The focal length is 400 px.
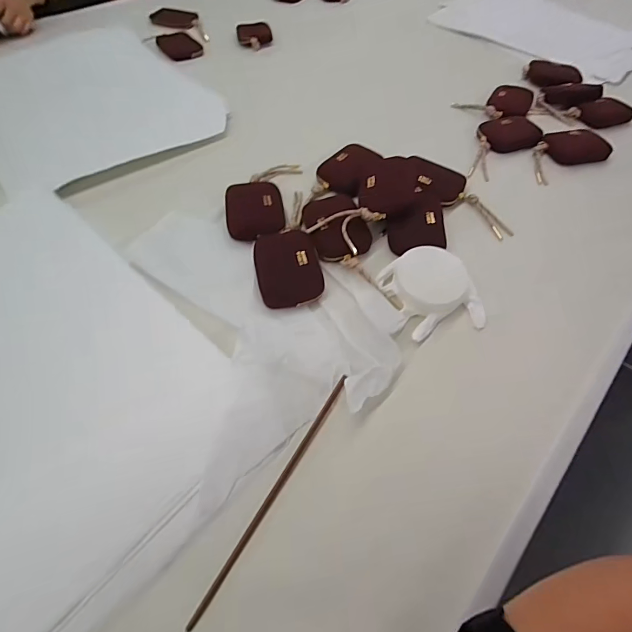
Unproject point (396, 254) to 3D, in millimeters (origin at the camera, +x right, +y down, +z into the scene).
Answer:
(116, -91, 557)

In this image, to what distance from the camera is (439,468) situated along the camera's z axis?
1.383ft

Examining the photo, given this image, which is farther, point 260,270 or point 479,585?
point 260,270

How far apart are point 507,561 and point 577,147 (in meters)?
0.689

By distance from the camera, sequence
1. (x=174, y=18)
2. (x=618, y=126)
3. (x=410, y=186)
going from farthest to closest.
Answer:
1. (x=174, y=18)
2. (x=618, y=126)
3. (x=410, y=186)

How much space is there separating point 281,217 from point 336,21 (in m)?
0.827

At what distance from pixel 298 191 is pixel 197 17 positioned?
75.3 cm

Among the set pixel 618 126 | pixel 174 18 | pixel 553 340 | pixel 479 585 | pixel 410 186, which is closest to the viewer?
pixel 479 585

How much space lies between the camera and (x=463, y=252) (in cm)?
55.6

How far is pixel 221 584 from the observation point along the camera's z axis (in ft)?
1.267

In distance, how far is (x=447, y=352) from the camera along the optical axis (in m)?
0.487

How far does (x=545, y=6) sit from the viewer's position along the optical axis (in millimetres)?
1128

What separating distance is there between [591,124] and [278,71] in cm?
69.3

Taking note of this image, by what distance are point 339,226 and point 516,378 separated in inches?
11.84

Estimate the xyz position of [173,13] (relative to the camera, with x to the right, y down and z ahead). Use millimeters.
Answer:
(-378, -808, 1004)

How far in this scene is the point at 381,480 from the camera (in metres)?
0.418

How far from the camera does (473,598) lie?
0.370 metres

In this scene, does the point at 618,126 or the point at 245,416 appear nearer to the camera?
the point at 245,416

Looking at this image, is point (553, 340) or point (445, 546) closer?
point (445, 546)

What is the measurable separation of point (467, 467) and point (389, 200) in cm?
36.1

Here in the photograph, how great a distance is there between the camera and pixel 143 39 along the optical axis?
2.978 feet

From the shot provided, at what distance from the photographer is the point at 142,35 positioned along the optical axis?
36.20 inches

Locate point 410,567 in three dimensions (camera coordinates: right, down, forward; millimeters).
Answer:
(88, 223, 388)
